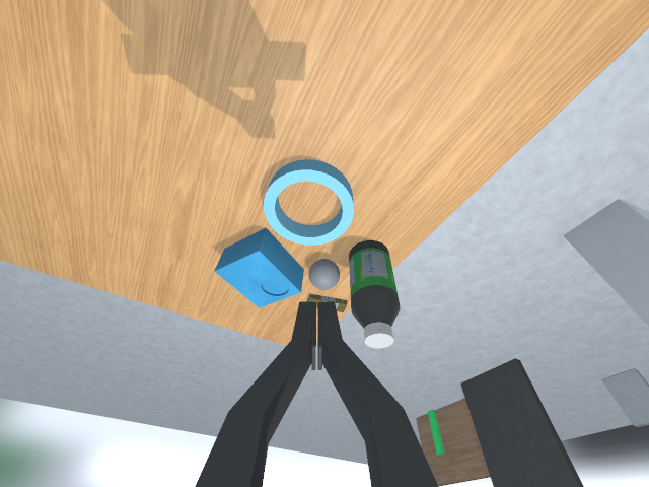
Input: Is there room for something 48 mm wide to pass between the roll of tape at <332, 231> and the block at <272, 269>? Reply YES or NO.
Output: NO.
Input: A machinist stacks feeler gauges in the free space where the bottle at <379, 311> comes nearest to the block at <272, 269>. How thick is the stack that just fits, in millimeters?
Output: 69
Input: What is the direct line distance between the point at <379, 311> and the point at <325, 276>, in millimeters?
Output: 93
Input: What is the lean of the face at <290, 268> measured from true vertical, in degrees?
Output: 0
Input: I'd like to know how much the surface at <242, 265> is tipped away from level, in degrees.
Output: 1
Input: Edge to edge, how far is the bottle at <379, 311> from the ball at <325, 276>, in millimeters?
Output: 14
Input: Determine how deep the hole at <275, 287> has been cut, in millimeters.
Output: 3
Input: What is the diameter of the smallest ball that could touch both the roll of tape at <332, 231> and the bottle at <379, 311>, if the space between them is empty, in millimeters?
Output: 40
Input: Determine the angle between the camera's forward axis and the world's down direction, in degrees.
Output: 41
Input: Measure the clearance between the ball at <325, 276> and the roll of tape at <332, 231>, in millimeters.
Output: 35
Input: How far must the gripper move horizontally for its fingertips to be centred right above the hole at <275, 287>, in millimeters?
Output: 169
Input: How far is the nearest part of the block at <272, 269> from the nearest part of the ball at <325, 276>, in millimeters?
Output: 12
